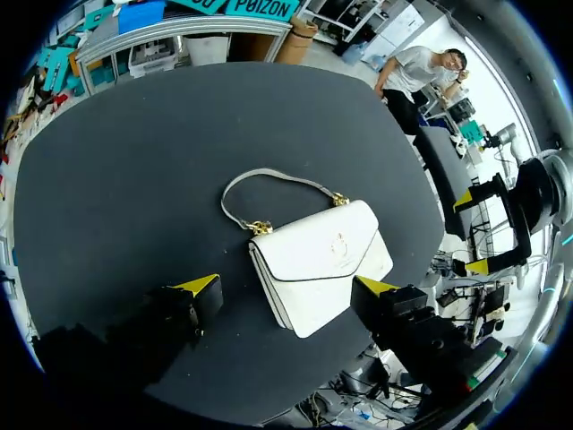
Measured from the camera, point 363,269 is 0.250 m away.
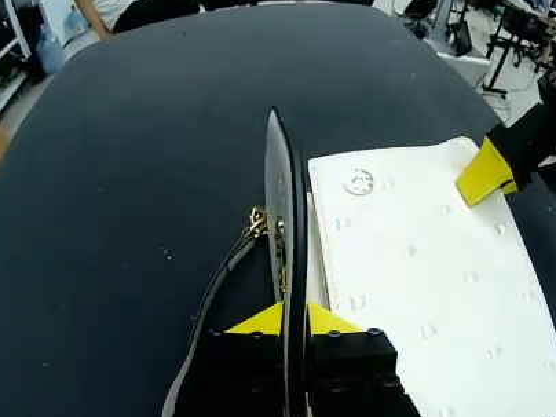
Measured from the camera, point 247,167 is 0.243 m away.
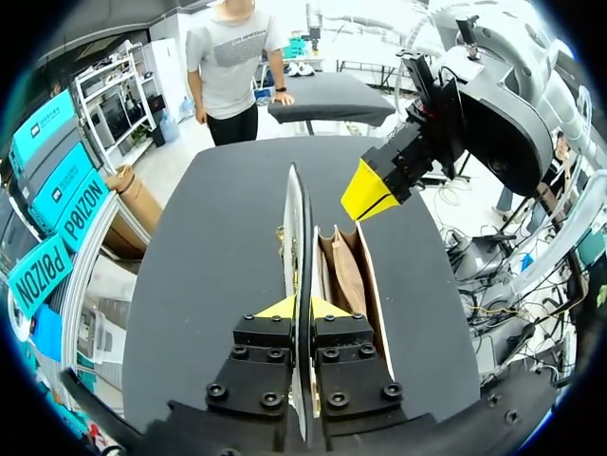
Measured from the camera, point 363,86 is 1.196 m away.
